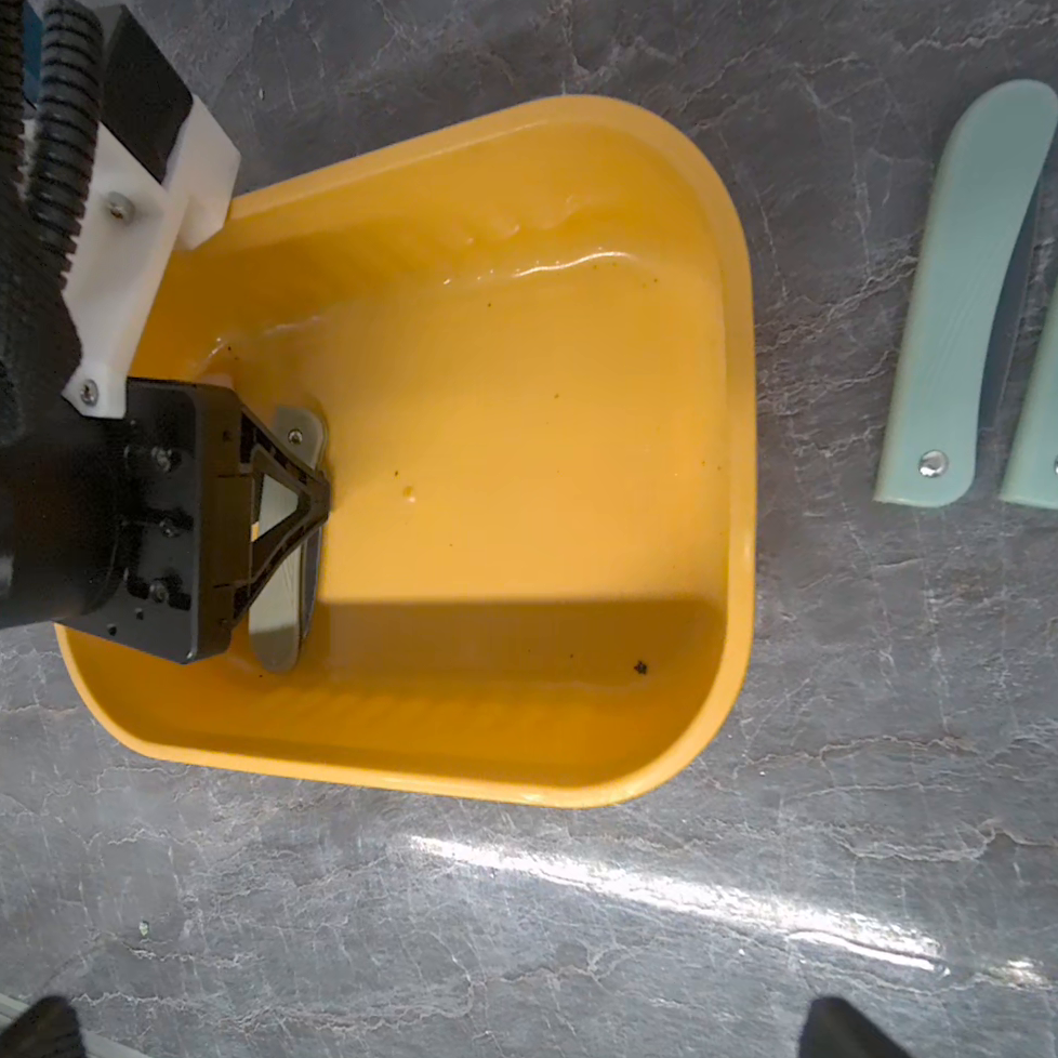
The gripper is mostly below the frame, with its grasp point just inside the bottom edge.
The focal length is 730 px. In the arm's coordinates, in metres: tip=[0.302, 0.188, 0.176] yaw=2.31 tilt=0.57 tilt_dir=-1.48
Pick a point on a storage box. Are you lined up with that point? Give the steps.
Storage box: at (616, 768)
Spot straight below the gripper: (619, 790)
Error right in the image ≈ -0.003 m
Error up in the image ≈ 0.003 m
Image right, in the arm's axes = (cos(yaw), sin(yaw)) = (cos(2.31), sin(2.31)) = (-0.674, 0.739)
Image up, in the arm's axes = (-sin(yaw), cos(yaw)) = (-0.739, -0.674)
Move = error right × image right + error up × image up = -0.003 × (-0.674, 0.739) + 0.003 × (-0.739, -0.674) = (0.000, -0.004) m
New position = tip + move = (0.302, 0.188) + (0.000, -0.004) = (0.302, 0.184) m
Length of the move = √(0.000² + (-0.004)²) = 0.004 m
Lined up (within 0.02 m)? 0.004 < 0.02, so yes
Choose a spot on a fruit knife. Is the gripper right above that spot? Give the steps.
Fruit knife: at (278, 644)
Spot straight below the gripper: (619, 790)
Error right in the image ≈ -0.154 m
Error up in the image ≈ 0.016 m
Image right, in the arm's axes = (cos(yaw), sin(yaw)) = (cos(2.31), sin(2.31)) = (-0.674, 0.739)
Image up, in the arm's axes = (-sin(yaw), cos(yaw)) = (-0.739, -0.674)
Move = error right × image right + error up × image up = -0.154 × (-0.674, 0.739) + 0.016 × (-0.739, -0.674) = (0.092, -0.125) m
New position = tip + move = (0.302, 0.188) + (0.092, -0.125) = (0.394, 0.063) m
Length of the move = √(0.092² + (-0.125)²) = 0.155 m
Lined up (within 0.02 m)? 0.155 ≥ 0.02, so no
